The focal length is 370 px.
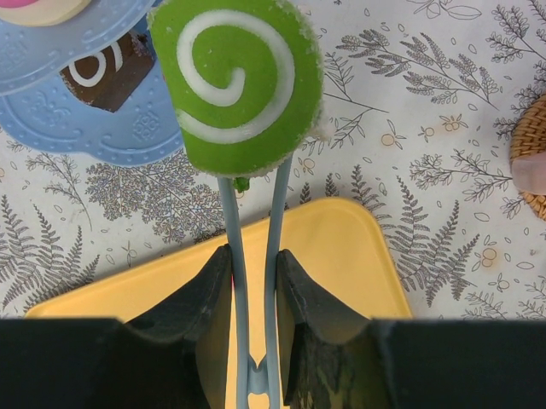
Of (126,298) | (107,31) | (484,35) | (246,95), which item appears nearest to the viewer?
(246,95)

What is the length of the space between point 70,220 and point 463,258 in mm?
301

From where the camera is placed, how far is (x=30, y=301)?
307mm

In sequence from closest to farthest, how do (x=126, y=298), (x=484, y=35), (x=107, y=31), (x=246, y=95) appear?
(x=246, y=95)
(x=107, y=31)
(x=484, y=35)
(x=126, y=298)

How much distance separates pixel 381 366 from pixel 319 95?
0.09 metres

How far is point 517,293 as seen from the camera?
0.26 meters

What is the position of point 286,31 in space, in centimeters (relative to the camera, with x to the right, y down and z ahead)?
(0.4, -4.9, 10.5)

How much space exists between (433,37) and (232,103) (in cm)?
19.8

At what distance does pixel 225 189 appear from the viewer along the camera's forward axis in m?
0.14

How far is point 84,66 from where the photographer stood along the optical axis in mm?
217

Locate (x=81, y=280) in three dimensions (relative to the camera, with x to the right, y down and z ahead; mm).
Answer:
(-160, 64, 299)

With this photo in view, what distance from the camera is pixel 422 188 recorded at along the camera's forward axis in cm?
26.0

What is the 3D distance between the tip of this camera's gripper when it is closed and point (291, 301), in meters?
0.06

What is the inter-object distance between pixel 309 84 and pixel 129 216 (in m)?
0.22

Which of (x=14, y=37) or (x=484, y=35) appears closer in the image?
(x=14, y=37)

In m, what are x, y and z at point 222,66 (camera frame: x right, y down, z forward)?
(-0.015, -0.040, 0.106)

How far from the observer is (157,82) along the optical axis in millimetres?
264

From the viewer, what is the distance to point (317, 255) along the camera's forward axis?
10.64 inches

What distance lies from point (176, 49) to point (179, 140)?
15.3 centimetres

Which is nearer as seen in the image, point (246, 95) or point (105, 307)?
point (246, 95)

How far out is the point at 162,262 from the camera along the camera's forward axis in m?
0.28

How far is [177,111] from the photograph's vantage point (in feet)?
0.36

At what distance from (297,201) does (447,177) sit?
10.4cm

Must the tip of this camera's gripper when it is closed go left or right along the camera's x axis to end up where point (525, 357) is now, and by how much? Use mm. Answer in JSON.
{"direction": "right", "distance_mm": 29}

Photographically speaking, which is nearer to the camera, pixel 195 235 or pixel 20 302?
pixel 195 235

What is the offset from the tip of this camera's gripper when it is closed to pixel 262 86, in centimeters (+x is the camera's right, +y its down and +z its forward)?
(0.4, -5.4, -4.2)

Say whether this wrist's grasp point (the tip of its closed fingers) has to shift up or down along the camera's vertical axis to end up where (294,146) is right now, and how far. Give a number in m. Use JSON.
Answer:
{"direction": "up", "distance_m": 0.037}
